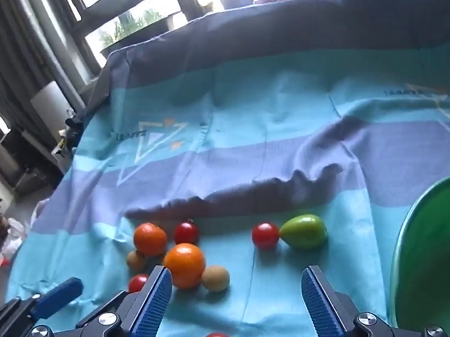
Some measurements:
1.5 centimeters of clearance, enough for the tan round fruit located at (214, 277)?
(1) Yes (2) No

(2) No

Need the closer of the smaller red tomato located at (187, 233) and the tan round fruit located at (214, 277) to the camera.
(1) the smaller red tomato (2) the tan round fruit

(2) the tan round fruit

